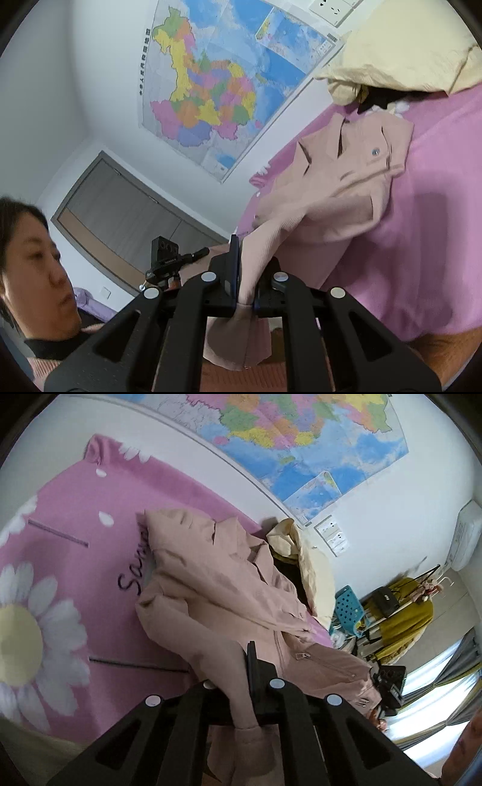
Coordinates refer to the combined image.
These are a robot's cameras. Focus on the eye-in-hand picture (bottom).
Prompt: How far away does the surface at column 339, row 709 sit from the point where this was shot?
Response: 64 mm or so.

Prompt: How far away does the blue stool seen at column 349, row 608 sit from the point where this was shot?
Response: 980 mm or so.

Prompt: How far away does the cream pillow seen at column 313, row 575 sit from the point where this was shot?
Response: 550 mm or so.

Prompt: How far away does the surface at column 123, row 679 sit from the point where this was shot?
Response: 141 mm or so.

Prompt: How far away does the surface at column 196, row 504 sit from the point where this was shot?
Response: 456 mm or so.

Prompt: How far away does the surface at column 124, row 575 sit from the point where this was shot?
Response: 205 mm or so.

